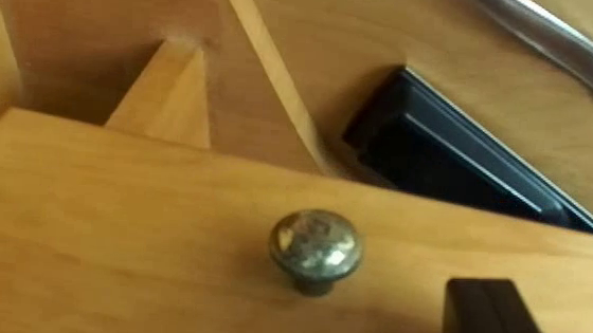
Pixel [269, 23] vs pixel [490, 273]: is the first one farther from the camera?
Yes.
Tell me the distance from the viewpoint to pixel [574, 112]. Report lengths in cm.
Roughly 35.8 cm.
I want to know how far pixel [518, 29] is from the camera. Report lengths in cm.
Roughly 33.5 cm.
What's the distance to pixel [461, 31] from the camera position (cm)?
Roughly 34.8 cm.
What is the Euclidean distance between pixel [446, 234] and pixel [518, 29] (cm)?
Roughly 17.2 cm.
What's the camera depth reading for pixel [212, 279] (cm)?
Roughly 17.8 cm.
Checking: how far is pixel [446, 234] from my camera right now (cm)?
Roughly 19.1 cm.
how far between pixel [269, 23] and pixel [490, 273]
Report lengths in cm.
Roughly 21.8 cm.
